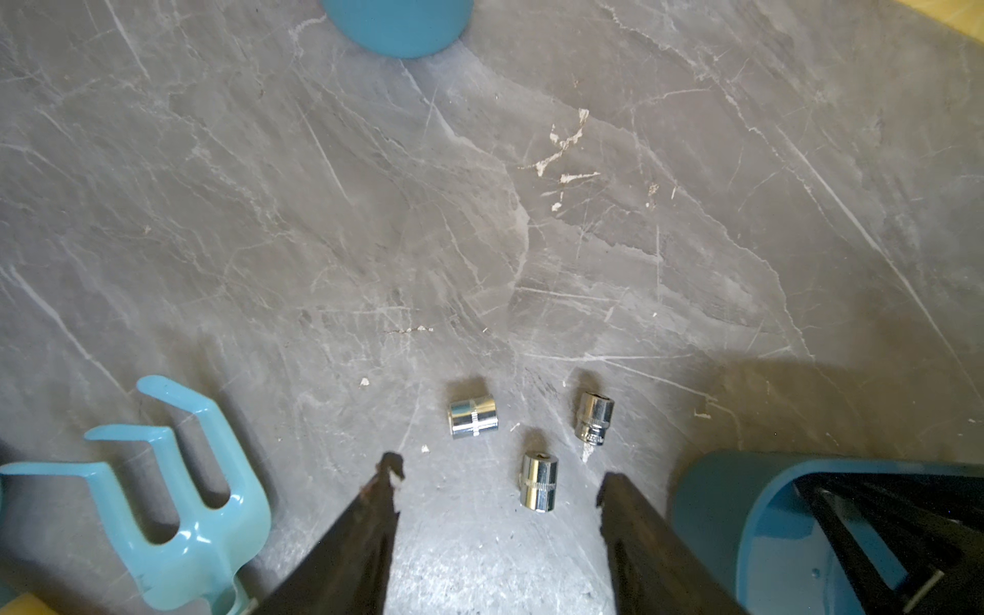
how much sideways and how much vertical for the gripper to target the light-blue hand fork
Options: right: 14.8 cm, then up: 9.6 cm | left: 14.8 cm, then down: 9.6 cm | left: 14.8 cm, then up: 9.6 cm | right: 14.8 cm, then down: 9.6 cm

left: 14.8 cm, then down: 9.6 cm

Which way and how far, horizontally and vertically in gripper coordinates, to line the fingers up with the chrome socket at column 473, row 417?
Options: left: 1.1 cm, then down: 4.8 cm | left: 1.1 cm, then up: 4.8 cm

left: 1.1 cm, then down: 4.8 cm

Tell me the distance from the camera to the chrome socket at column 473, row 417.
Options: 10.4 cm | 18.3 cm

18.3 cm

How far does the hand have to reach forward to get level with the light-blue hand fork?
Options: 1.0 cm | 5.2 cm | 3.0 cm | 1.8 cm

3.0 cm

